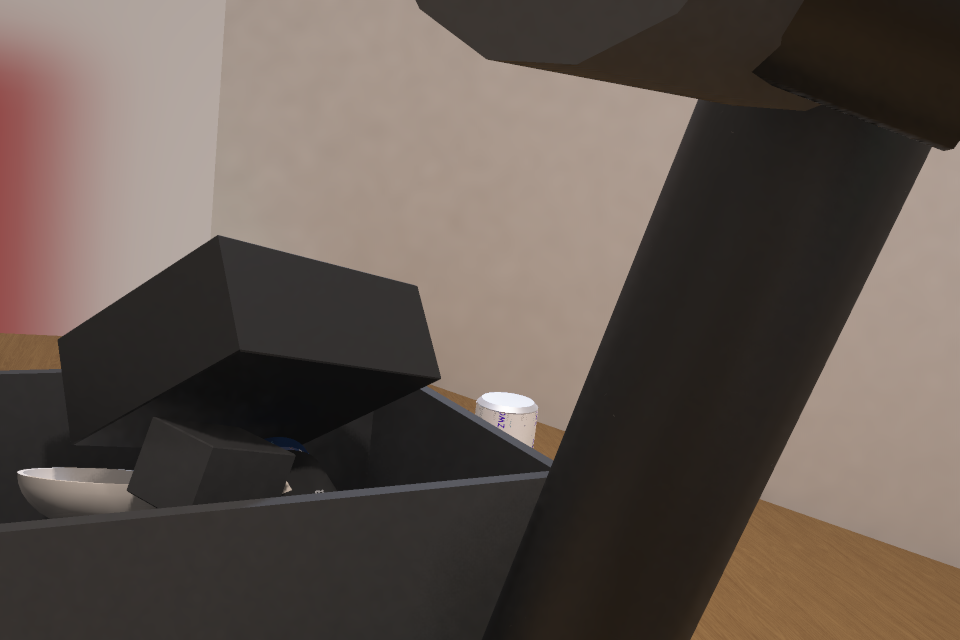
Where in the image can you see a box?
(206, 465)

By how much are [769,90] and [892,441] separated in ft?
11.593

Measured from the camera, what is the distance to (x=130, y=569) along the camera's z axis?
473 millimetres

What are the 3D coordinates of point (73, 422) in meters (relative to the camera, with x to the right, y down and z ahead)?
(-0.236, 0.059, 0.598)

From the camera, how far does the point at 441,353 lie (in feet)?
15.792

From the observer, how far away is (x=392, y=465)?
783 millimetres

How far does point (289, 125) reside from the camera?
5418 mm

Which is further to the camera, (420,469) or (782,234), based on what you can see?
(420,469)

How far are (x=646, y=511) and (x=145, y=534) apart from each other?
0.252 m

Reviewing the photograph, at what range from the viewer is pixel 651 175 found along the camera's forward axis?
4010 millimetres

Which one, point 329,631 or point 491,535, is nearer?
point 329,631

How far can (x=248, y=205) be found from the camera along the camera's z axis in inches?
224.23

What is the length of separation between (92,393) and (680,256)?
15.72 inches

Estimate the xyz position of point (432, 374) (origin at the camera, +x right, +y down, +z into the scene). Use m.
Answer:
(-0.030, 0.035, 0.659)

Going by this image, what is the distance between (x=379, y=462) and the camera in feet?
2.631

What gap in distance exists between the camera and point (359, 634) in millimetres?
546

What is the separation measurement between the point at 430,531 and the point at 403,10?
4552mm

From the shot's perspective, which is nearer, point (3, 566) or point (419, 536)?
point (3, 566)
